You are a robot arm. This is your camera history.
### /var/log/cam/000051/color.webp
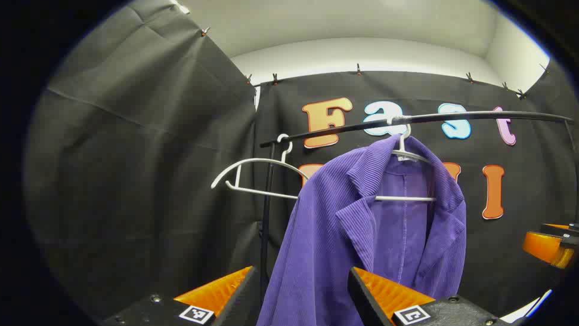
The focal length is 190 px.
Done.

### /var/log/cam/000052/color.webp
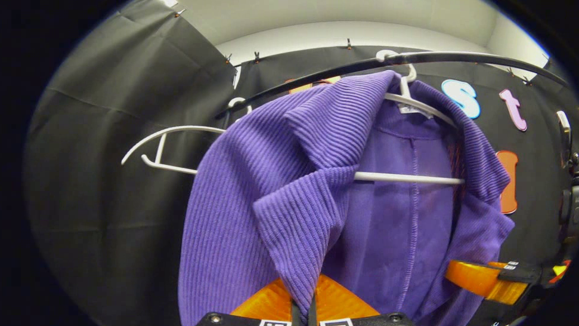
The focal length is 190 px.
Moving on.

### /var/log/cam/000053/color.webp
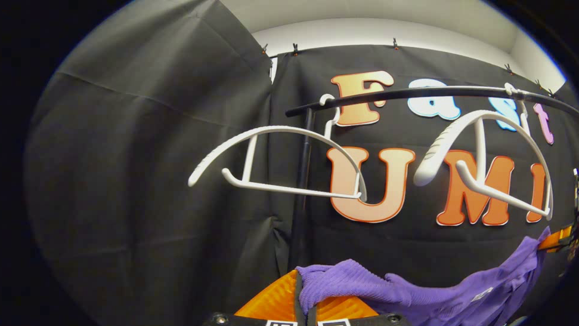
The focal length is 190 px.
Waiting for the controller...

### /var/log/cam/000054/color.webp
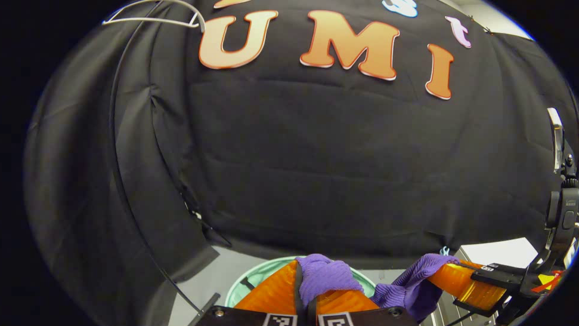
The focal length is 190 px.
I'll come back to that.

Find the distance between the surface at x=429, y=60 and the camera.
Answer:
Approximately 19.6 inches.
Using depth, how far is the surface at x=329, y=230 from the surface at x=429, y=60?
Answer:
Approximately 36.6 inches.
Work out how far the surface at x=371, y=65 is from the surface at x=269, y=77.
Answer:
Approximately 14.0 inches.
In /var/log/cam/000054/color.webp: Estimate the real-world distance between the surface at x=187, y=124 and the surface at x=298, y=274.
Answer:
Approximately 30.9 inches.
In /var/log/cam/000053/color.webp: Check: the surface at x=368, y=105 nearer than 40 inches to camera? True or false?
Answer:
True.
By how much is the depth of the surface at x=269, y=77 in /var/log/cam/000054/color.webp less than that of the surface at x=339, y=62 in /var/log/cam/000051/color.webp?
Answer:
50.7 inches.
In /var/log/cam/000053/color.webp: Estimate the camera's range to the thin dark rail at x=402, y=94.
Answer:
Approximately 8.8 inches.
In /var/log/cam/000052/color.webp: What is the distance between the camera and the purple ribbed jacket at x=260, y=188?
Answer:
Approximately 4.6 inches.
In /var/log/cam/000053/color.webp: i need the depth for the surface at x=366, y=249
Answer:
Approximately 22.5 inches.
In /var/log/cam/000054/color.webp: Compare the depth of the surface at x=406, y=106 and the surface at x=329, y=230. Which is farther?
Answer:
The surface at x=329, y=230.
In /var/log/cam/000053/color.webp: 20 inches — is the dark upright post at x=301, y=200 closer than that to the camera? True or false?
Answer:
True.
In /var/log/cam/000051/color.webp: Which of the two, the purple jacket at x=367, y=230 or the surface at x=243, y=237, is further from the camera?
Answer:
The surface at x=243, y=237.
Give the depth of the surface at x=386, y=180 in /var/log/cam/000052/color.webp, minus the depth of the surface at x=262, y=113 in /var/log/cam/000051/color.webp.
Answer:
-38.5 inches.
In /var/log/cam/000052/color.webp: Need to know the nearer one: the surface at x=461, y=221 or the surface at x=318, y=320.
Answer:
The surface at x=318, y=320.
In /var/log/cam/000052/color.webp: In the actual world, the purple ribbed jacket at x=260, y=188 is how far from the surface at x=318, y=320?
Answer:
Approximately 3.7 inches.
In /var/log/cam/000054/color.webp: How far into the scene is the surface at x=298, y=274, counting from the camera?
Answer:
Approximately 4.7 inches.
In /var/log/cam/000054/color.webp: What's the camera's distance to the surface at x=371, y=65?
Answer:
Approximately 21.4 inches.
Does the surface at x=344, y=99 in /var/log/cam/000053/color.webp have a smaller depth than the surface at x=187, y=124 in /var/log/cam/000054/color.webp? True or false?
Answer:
True.
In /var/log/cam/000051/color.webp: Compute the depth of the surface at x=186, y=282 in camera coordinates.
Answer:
Approximately 18.2 inches.
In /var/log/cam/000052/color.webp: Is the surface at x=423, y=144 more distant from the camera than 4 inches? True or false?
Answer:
True.
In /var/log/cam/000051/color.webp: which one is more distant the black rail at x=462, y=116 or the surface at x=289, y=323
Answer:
The black rail at x=462, y=116.
